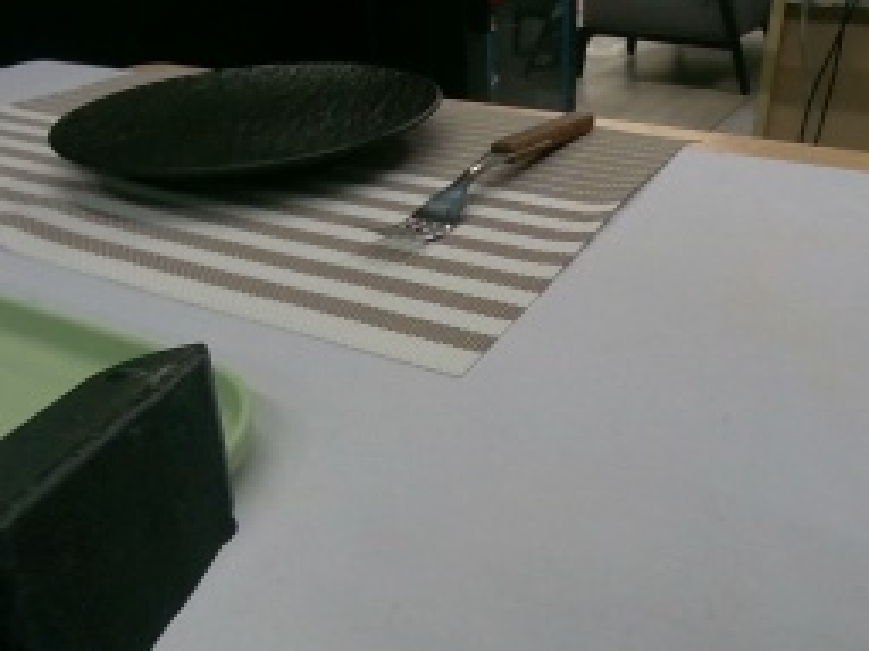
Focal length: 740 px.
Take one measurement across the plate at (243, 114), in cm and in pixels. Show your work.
True span ≈ 20.4 cm
Opposite edges: (49, 146), (441, 95)
Apparent span = √((441 − 49)² + (146 − 95)²) = 395 px
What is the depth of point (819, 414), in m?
0.22
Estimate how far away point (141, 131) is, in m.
0.42
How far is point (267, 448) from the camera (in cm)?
21.2
